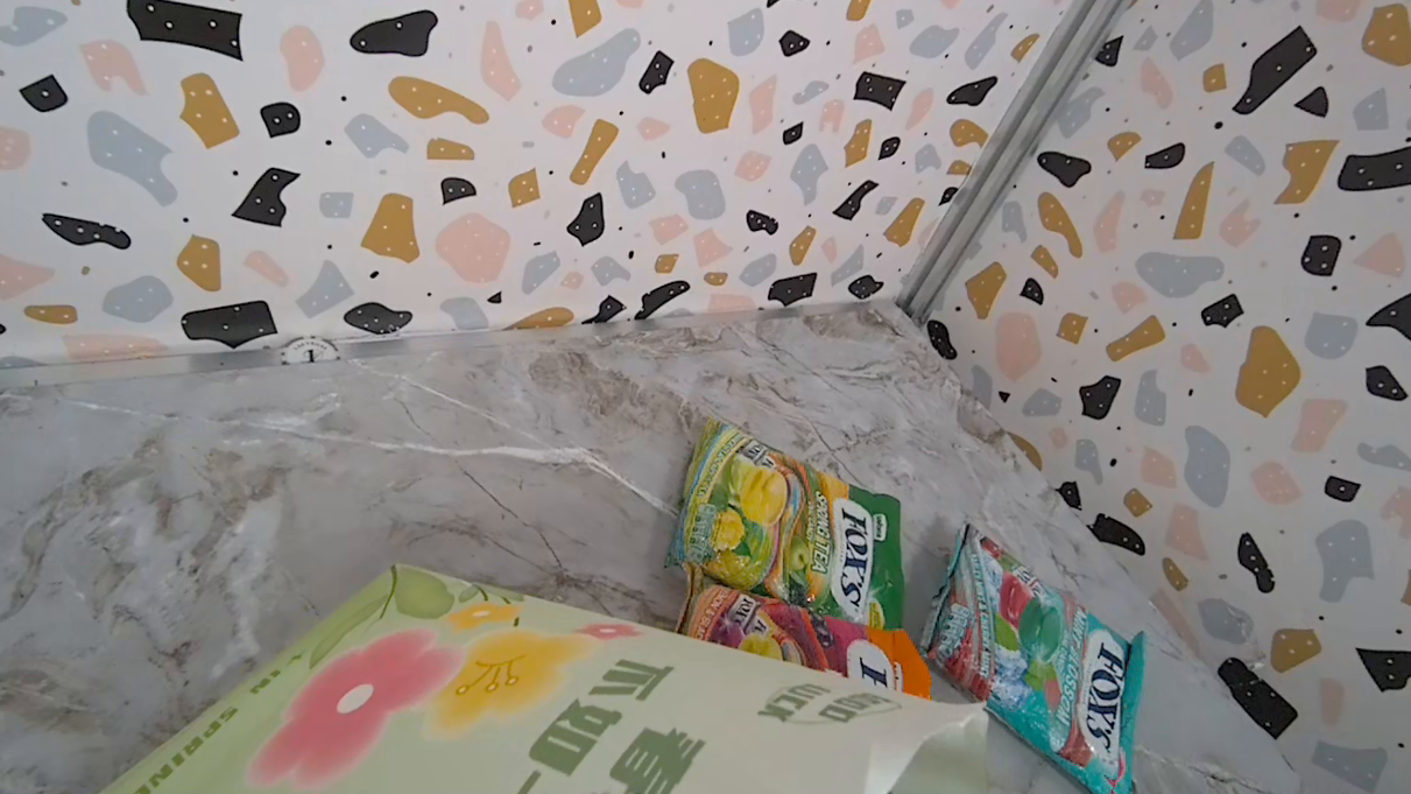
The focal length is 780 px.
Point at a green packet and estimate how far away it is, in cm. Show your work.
Pixel: (783, 532)
Edge pixels: (684, 488), (902, 572)
Size in the image = √((902 − 684)² + (572 − 488)²) = 234 px
True size ≈ 16.6 cm
Distance from the camera = focal length × true size / size in the image = 780 × 16.6 / 234 = 55.3 cm
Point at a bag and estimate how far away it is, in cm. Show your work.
Pixel: (736, 619)
Edge pixels: (689, 602), (926, 672)
Size in the image = √((926 − 689)² + (672 − 602)²) = 247 px
True size ≈ 15.7 cm
Distance from the camera = focal length × true size / size in the image = 780 × 15.7 / 247 = 49.6 cm
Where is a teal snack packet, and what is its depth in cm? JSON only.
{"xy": [1016, 644], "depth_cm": 50.7}
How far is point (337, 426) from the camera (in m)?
0.508
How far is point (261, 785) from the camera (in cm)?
22.7
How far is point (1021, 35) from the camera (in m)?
0.657
